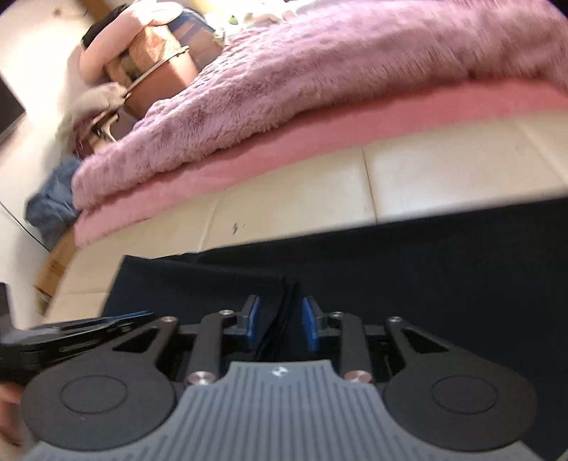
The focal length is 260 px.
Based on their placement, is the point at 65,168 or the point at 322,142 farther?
the point at 65,168

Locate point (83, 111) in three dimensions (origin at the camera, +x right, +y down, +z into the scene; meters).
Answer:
(-1.152, -0.749, 1.116)

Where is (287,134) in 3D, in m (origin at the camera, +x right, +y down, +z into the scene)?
(0.011, -0.145, 0.350)

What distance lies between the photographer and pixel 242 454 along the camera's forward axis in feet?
0.115

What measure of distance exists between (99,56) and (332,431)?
2.219m

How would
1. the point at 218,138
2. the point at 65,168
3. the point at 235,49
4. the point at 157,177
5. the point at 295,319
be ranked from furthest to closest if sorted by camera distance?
the point at 235,49, the point at 65,168, the point at 157,177, the point at 218,138, the point at 295,319

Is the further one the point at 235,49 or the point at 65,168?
the point at 235,49

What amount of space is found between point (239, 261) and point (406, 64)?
310 mm

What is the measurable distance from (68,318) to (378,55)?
0.710 m

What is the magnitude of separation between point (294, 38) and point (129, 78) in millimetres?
1554

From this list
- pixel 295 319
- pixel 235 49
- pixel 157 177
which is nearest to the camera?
pixel 295 319

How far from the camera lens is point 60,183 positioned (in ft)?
3.591

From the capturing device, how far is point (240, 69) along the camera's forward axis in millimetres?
374

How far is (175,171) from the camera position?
451 millimetres

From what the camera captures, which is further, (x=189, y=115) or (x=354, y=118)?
(x=189, y=115)

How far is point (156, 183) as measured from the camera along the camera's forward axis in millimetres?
470

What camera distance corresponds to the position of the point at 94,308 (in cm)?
36.6

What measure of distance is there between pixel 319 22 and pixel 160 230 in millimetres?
994

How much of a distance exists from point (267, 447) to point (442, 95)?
15.09 inches

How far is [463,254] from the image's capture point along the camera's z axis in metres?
0.149

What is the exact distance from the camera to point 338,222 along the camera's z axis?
23.0cm

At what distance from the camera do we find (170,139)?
41.1cm

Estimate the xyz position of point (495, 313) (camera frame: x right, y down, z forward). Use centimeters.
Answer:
(12.8, 4.4, 11.5)
